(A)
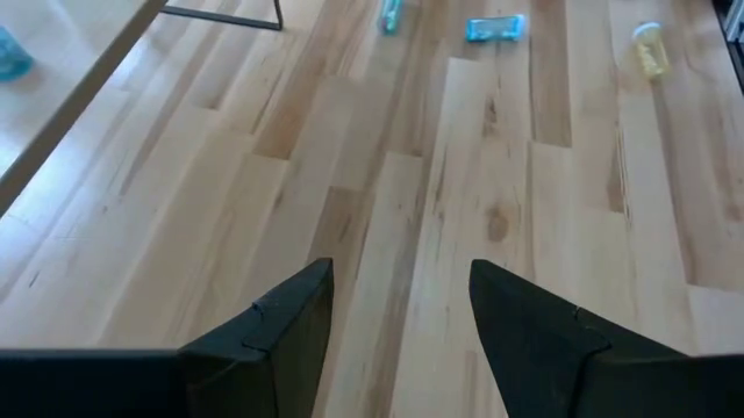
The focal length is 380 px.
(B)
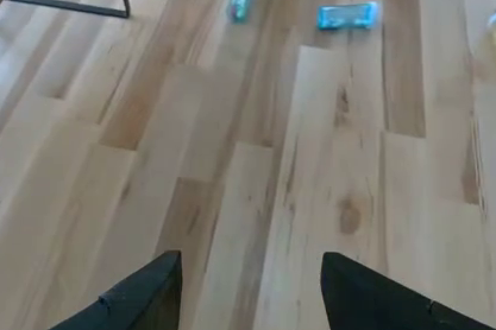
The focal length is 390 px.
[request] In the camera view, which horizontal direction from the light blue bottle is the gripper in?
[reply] left
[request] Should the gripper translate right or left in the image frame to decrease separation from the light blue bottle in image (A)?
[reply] right
